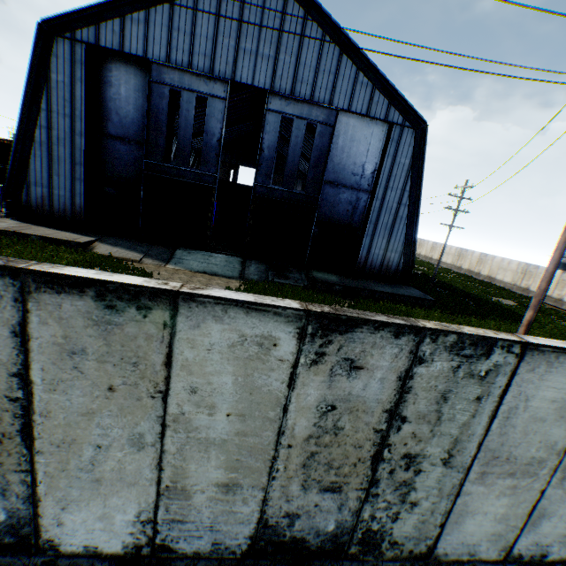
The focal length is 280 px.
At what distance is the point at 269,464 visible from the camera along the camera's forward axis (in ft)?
10.5

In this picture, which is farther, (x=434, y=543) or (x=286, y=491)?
(x=434, y=543)

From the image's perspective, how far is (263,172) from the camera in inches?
734

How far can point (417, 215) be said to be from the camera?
798 inches

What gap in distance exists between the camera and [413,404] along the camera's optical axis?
3150 mm

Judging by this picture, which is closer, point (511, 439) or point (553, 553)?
point (511, 439)

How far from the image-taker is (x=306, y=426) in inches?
122

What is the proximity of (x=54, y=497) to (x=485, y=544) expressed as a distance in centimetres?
555

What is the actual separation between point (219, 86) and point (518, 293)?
124ft

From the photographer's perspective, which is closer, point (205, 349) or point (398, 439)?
point (205, 349)

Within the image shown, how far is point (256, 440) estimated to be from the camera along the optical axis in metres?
3.08

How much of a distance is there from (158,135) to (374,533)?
20540 millimetres

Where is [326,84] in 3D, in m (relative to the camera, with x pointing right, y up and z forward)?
(2.74, 12.44, 17.73)

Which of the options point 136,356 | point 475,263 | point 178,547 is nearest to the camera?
point 136,356

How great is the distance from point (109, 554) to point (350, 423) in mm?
3249

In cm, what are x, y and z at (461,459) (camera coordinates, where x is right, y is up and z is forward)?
(218, -216, 346)

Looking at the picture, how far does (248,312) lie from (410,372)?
1.86 m

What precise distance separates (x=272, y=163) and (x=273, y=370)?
1797cm

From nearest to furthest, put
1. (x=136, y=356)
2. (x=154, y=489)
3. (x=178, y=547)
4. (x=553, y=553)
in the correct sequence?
1. (x=136, y=356)
2. (x=154, y=489)
3. (x=178, y=547)
4. (x=553, y=553)

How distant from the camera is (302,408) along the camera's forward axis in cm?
302

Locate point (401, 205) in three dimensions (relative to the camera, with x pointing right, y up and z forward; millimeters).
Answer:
(8551, 5563, 20344)

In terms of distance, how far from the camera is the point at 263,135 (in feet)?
59.2

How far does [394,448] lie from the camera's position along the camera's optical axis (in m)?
3.31
